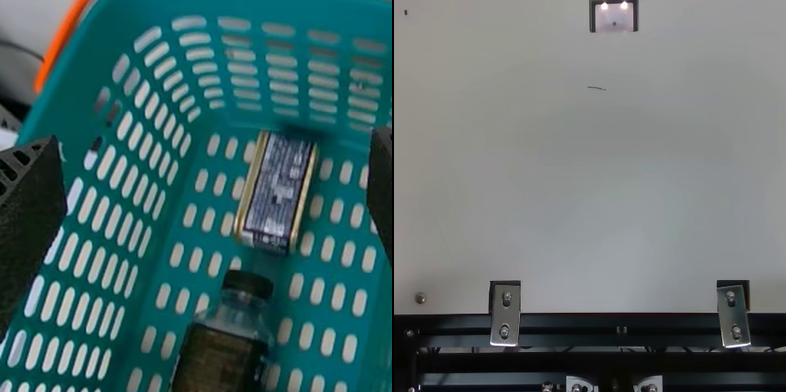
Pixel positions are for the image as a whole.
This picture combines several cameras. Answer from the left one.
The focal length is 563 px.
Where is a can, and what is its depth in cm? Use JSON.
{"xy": [277, 190], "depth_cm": 46.5}
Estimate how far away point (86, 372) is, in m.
0.42
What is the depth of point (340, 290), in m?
0.47
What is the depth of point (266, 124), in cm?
54.0
